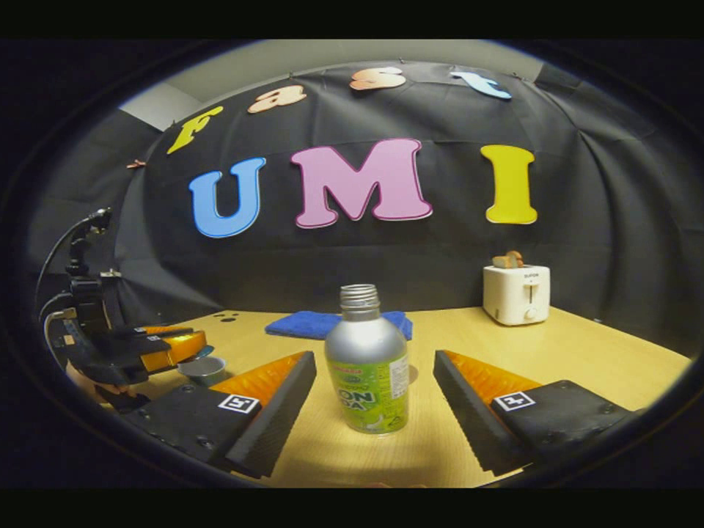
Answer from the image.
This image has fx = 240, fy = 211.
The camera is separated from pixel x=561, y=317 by 17 in.
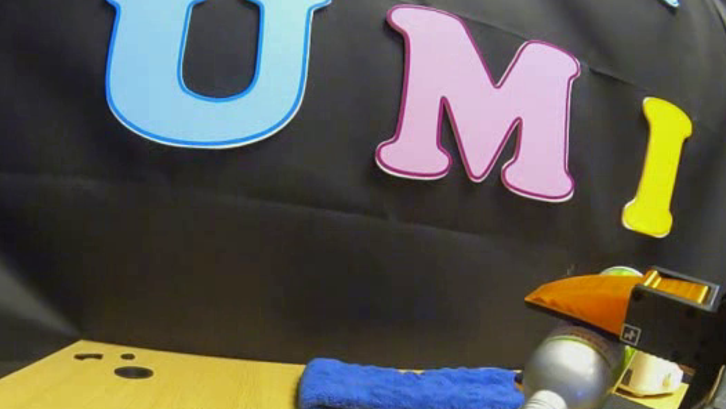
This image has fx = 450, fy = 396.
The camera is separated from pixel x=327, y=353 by 25 in.
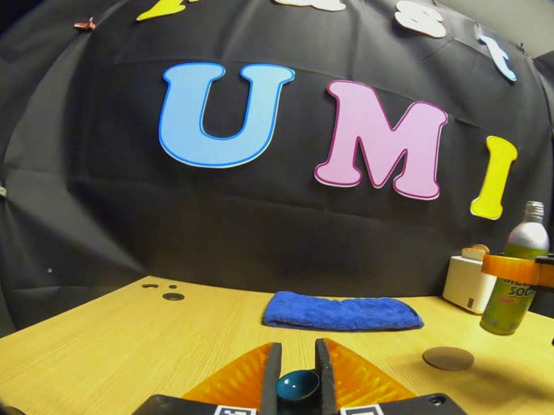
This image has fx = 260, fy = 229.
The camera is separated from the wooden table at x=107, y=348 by 10 in.
